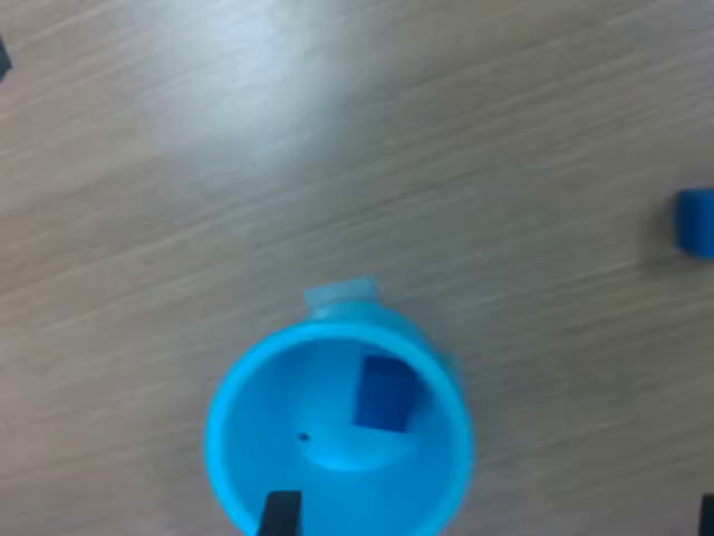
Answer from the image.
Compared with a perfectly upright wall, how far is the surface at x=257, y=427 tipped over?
Roughly 10°.
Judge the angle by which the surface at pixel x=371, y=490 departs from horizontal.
Roughly 85°.
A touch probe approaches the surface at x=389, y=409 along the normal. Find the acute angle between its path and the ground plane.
Roughly 86°.
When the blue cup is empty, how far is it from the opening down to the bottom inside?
Roughly 70 millimeters.
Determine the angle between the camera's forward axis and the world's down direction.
Roughly 12°.
